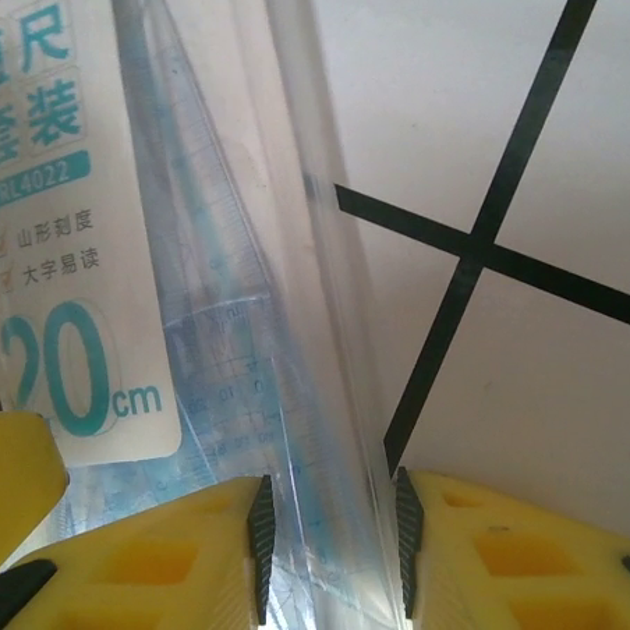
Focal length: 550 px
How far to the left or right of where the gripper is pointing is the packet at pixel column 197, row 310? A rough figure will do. Laterally, the packet at pixel column 197, row 310 lies away from the gripper tips by 0.03 m left.
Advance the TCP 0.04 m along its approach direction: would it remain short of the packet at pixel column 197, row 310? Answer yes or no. No.
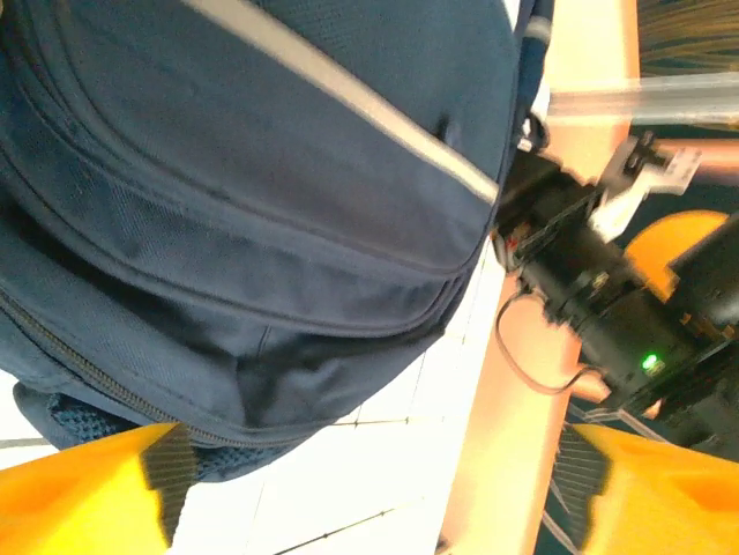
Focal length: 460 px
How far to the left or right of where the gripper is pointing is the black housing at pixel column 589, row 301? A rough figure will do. Laterally, the black housing at pixel column 589, row 301 lies away from the gripper tips by 0.14 m right.
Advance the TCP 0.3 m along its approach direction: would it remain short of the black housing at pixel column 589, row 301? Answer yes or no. No.
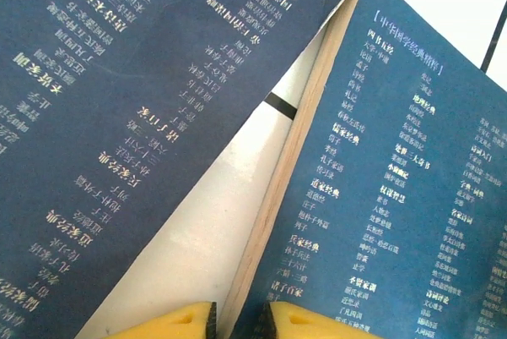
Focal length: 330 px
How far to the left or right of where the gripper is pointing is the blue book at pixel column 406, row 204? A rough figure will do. Laterally, the blue book at pixel column 406, row 204 lies away from the gripper tips by 0.05 m right.
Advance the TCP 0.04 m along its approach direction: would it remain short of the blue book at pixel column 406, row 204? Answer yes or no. No.
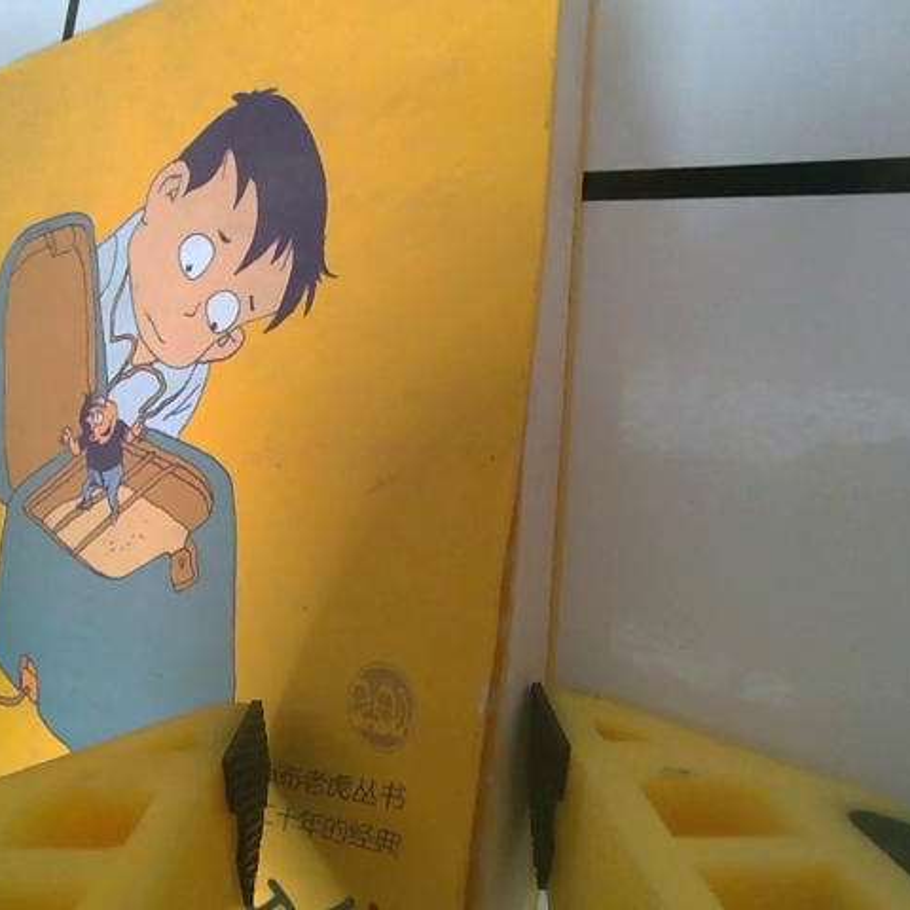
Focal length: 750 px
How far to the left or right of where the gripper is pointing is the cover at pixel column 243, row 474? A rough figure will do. Laterally, the cover at pixel column 243, row 474 lies away from the gripper tips by 0.02 m left.
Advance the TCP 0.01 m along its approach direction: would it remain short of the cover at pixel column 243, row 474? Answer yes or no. Yes.
